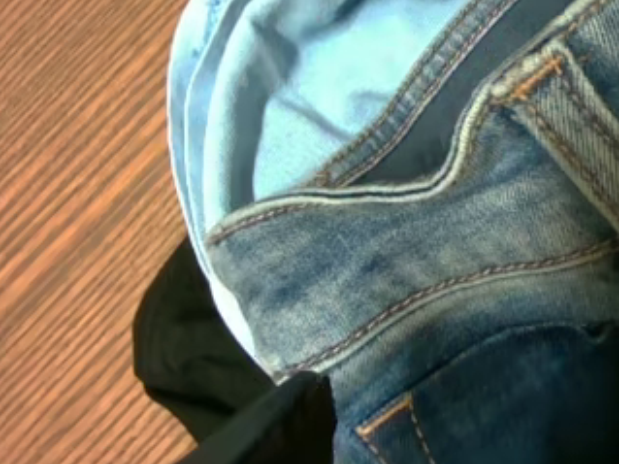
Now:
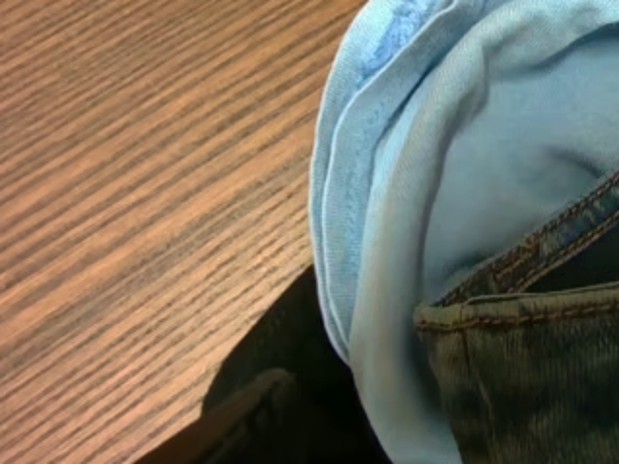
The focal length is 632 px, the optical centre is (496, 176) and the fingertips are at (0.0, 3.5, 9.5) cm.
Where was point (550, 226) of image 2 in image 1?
[338, 157]
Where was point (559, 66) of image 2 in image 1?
[350, 19]
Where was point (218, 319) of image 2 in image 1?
[147, 266]
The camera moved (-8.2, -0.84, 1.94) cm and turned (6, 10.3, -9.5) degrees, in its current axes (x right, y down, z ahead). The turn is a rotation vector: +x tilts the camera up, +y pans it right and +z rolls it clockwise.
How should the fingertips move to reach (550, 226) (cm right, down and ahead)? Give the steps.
Same point in image 1: (338, 157)
Lens distortion: small
With the camera's turn undone = (338, 157) rotated by (-6, -10.3, 9.5) degrees = (211, 187)
Shift in x = 211 - 550 = -339 px
Pixels from centre = 211 - 496 = -285 px
Depth = (focal length * move right - pixels from centre * move ahead) / shift = (632 * (-8.2) - (-285) * 1.94) / (-339) = (-5182.4 - (-552.9)) / (-339) = -4629.5 / (-339) = 13.7 cm
Right of the camera = (x - centre x) * depth / focal length = (550 - 496) * 13.7 / 632 = 1.2 cm
Down from the camera = (y - centre y) * depth / focal length = (226 - 176) * 13.7 / 632 = 1.1 cm
From the fingertips = (right, down, depth) - fingertips = (1.2, 1.1, 13.7) - (0.0, 3.5, 9.5) = (1.2, -2.4, 4.2) cm
Would closing now pinch that exact spot? no
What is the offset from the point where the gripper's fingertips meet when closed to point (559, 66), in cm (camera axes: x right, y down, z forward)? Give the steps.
Same point in image 1: (350, 19)
Lens distortion: small
With the camera's turn undone = (350, 19) rotated by (-6, -10.3, 9.5) degrees = (253, 49)
Shift in x = 253 - 559 = -306 px
Pixels from centre = 253 - 496 = -243 px
Depth = (focal length * move right - pixels from centre * move ahead) / shift = (632 * (-8.2) - (-243) * 1.94) / (-306) = (-5182.4 - (-471.42)) / (-306) = -4710.98 / (-306) = 15.4 cm
Right of the camera = (x - centre x) * depth / focal length = (559 - 496) * 15.4 / 632 = 1.5 cm
Down from the camera = (y - centre y) * depth / focal length = (66 - 176) * 15.4 / 632 = -2.7 cm
From the fingertips = (right, down, depth) - fingertips = (1.5, -2.7, 15.4) - (0.0, 3.5, 9.5) = (1.5, -6.2, 5.9) cm
Would closing now pinch that exact spot? no
